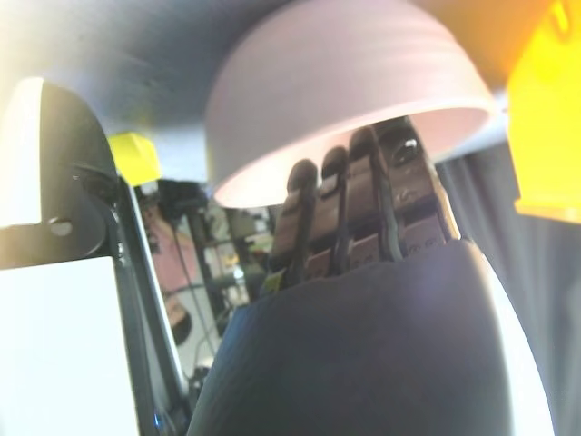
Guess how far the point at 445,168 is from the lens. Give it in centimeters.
86.3 cm
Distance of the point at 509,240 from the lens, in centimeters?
84.2 cm
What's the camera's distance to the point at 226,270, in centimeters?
279.5 cm
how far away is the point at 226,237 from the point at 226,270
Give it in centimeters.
30.6 cm
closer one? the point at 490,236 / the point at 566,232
the point at 566,232
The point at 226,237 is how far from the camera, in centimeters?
278.8 cm
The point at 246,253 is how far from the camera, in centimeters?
272.7 cm
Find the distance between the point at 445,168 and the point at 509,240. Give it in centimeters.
27.1 cm
